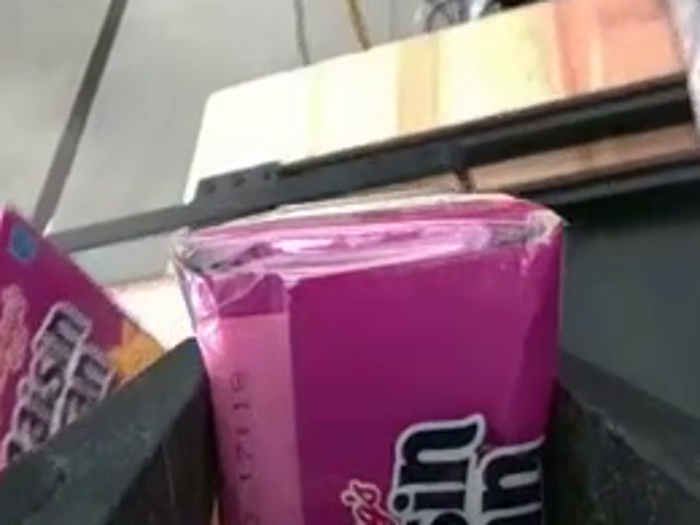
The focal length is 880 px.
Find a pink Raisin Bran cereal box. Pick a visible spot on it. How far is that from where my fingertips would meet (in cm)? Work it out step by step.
Where the fingertips would meet: at (371, 376), depth ~ 11.0 cm
Pink Raisin Bran cereal box: at (375, 308), depth ~ 8.3 cm
Ahead = object depth - fingertip depth = 8.3 - 11.0 = -2.7 cm
Right of the fingertips ~ -0.2 cm
Down from the fingertips ~ -1.1 cm
Total distance = sqrt(ahead**2 + right**2 + down**2) = sqrt((-2.7)**2 + (-0.2)**2 + (-1.1)**2) = 2.9 cm
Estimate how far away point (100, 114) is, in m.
2.241
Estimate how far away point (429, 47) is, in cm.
57.2
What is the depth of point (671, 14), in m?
0.485
